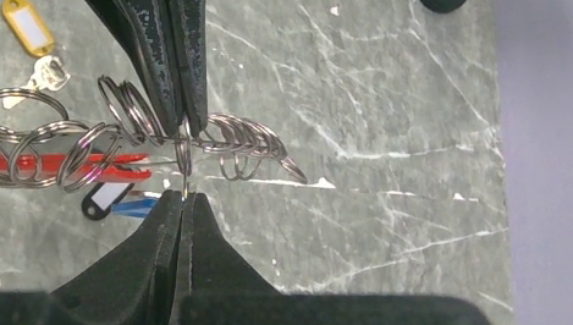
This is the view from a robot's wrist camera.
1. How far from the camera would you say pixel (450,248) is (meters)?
0.616
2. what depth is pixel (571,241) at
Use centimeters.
63.6
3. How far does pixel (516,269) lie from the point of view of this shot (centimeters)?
67.7
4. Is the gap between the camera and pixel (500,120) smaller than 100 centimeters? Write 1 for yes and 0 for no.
1
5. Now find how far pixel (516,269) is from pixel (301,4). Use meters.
0.408
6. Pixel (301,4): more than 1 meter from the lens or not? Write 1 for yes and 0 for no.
0
